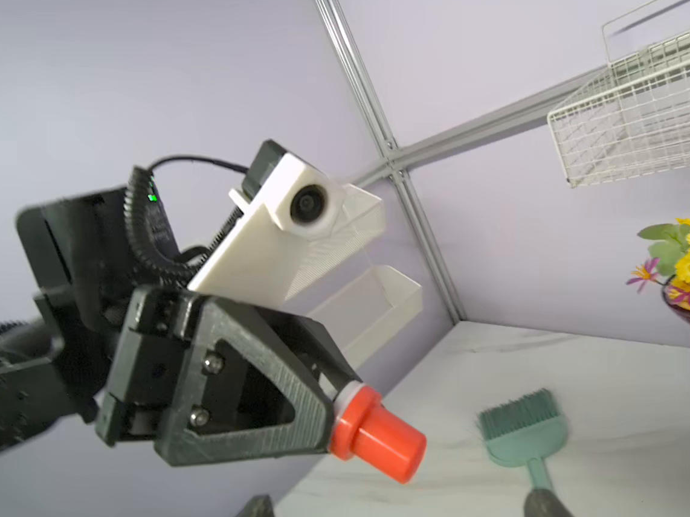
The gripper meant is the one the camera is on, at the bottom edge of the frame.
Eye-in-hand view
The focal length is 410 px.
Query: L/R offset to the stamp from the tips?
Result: 5mm left
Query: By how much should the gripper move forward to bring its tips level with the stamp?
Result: about 41mm
